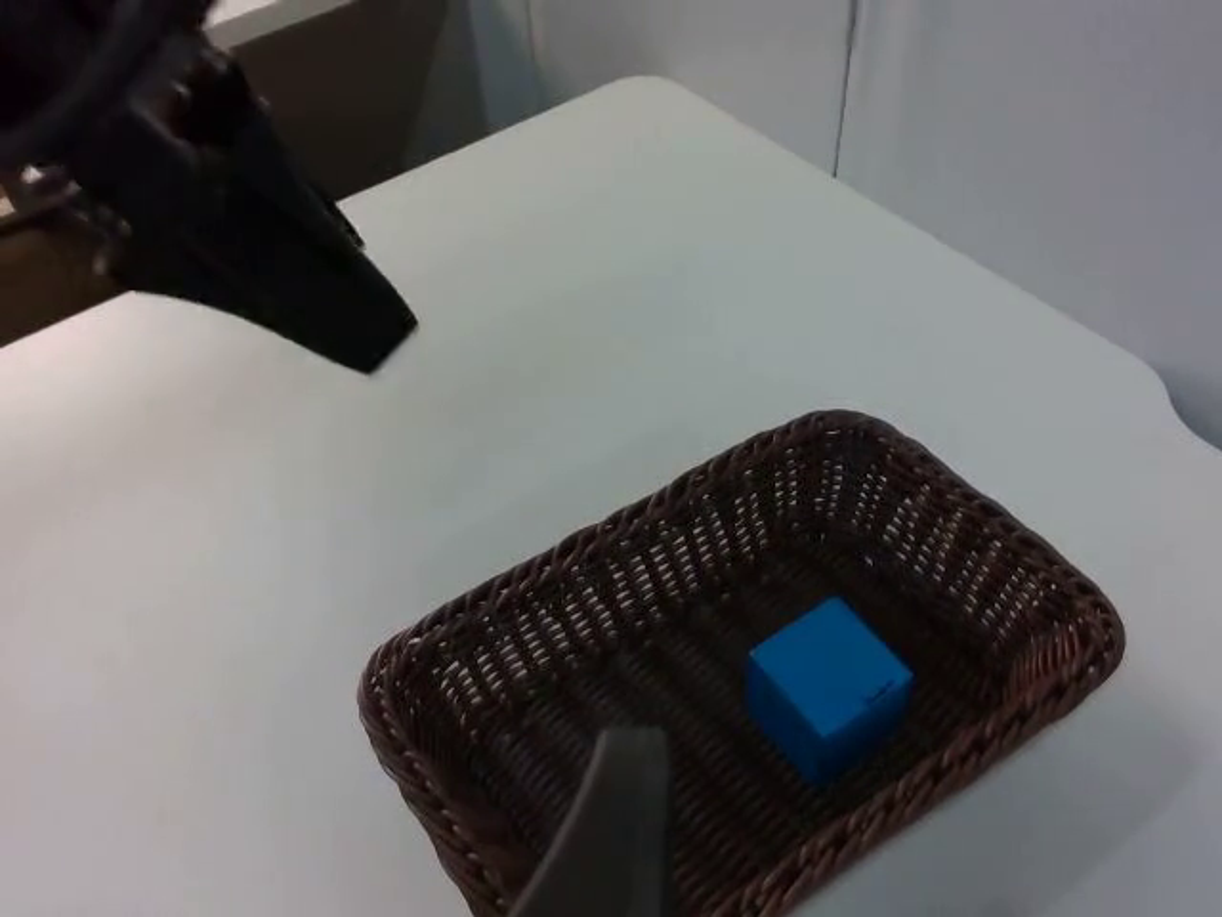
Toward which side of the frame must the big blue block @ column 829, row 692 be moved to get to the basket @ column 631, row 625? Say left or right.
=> left
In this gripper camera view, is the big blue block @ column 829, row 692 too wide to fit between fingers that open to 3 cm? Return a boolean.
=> True
